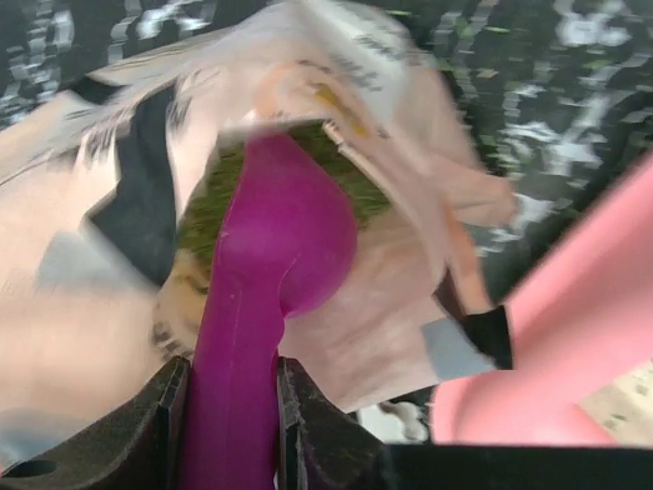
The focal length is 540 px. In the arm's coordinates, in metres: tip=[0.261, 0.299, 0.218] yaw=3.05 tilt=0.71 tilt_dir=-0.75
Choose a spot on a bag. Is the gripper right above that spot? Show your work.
Bag: pixel (28, 311)
Spot straight below the gripper: (289, 325)
Gap right in the image ~ -0.038 m
Gap up in the image ~ 0.021 m
Image right, in the arm's axes = (cos(yaw), sin(yaw)) = (cos(3.05), sin(3.05)) = (-0.996, 0.091)
Image up, in the arm's axes = (-sin(yaw), cos(yaw)) = (-0.091, -0.996)
Move = gap right * image right + gap up * image up = -0.038 * (-0.996, 0.091) + 0.021 * (-0.091, -0.996) = (0.036, -0.024) m
Goal = tip + move = (0.261, 0.299) + (0.036, -0.024) = (0.297, 0.275) m
Distance to move = sqrt(0.036**2 + (-0.024)**2) = 0.043 m
Lined up (within 0.02 m)? 0.043 >= 0.02, so no
